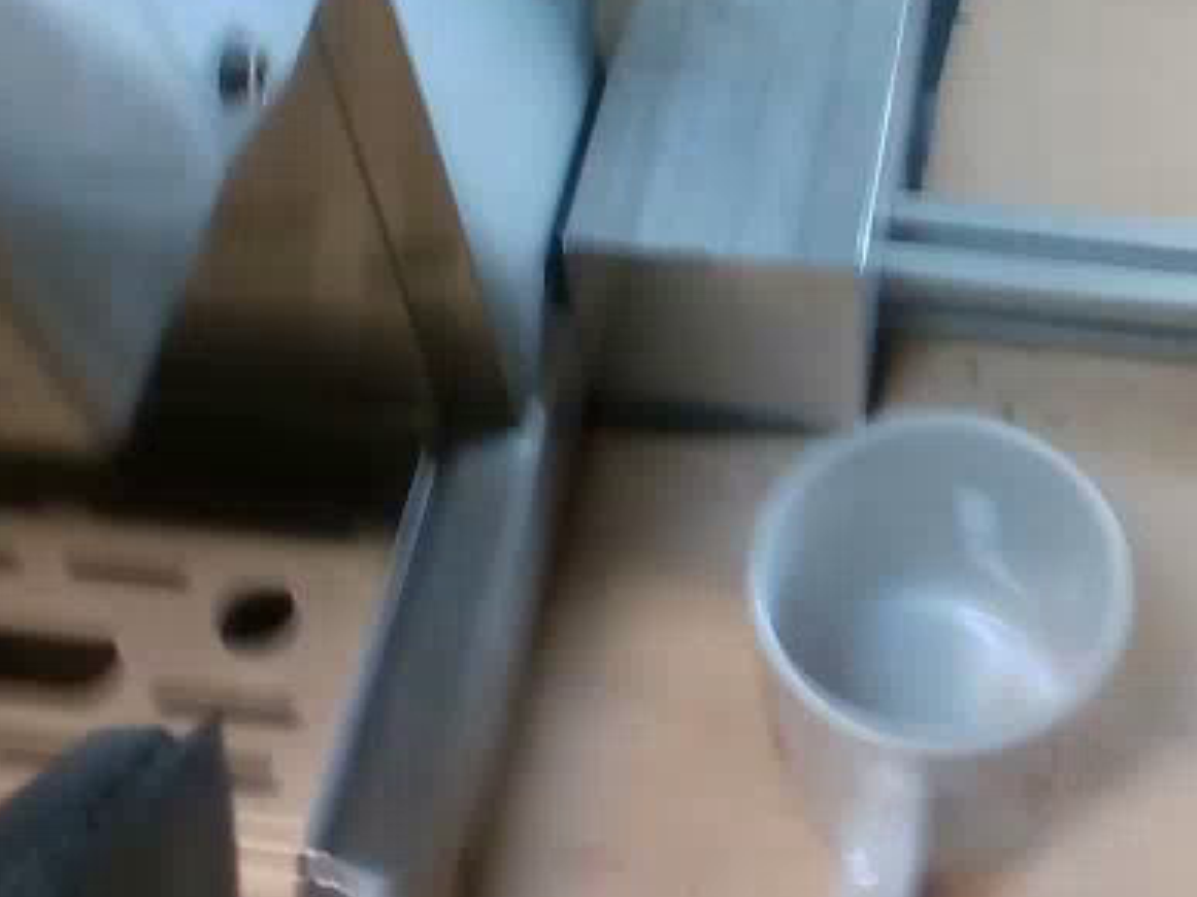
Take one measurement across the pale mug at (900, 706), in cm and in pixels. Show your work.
True size ≈ 7.7 cm
Edges: (781, 735), (1121, 654)
Size in the image = √((1121 - 781)² + (735 - 654)²) = 350 px
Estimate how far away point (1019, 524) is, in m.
0.442
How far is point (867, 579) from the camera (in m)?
0.464
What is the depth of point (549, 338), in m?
0.489
